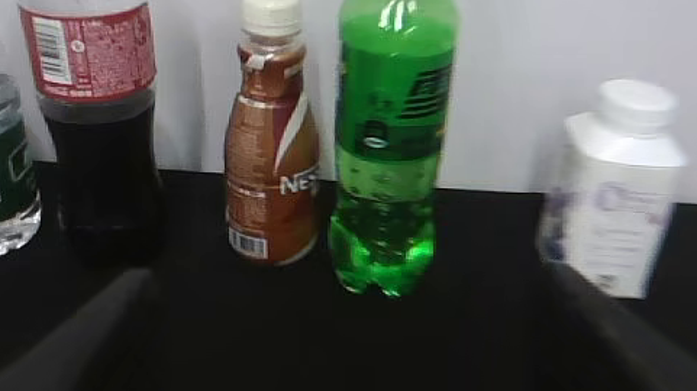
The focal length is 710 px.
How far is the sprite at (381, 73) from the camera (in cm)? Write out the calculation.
Actual span ≈ 6.3 cm
Endpoints: (338, 71), (451, 77)
Apparent span = √((451 - 338)² + (77 - 71)²) = 113 px
Distance from the camera = focal length × actual span / apparent span = 710 × 6.3 / 113 = 39.6 cm
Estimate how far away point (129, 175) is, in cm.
47.5
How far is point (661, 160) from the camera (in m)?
0.438
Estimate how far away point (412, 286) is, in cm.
48.5
